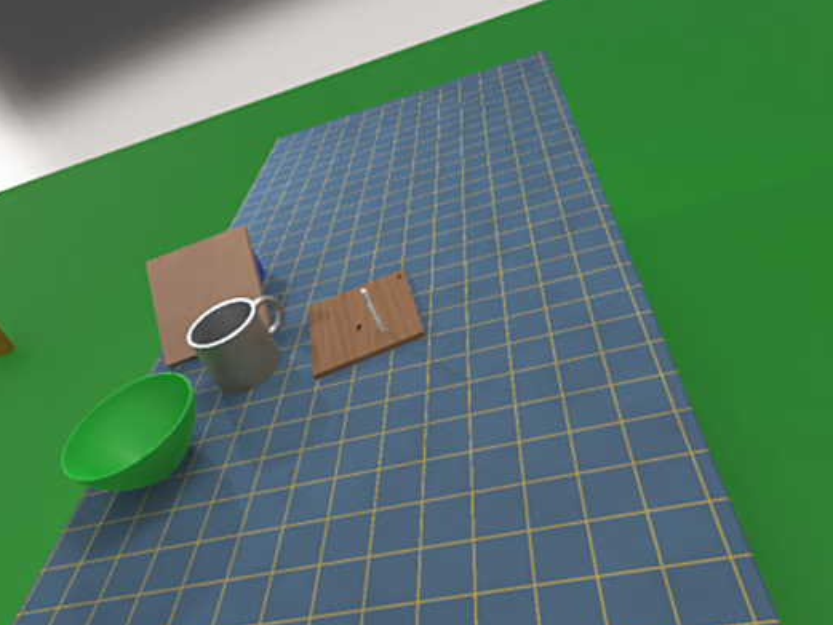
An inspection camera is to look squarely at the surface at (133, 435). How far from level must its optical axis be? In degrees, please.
42
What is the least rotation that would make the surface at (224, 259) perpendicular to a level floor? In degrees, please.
49
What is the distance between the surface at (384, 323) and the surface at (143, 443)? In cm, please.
33
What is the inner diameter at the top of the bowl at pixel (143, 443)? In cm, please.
15
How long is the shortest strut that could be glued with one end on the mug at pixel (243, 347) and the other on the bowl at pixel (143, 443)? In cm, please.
4
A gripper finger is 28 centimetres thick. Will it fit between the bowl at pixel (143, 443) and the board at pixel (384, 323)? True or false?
False
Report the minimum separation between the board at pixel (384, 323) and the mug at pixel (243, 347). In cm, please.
4
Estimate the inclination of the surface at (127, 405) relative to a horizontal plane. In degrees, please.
66
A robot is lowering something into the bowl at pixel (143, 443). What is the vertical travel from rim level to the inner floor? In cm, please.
7
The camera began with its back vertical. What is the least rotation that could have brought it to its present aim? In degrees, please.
34
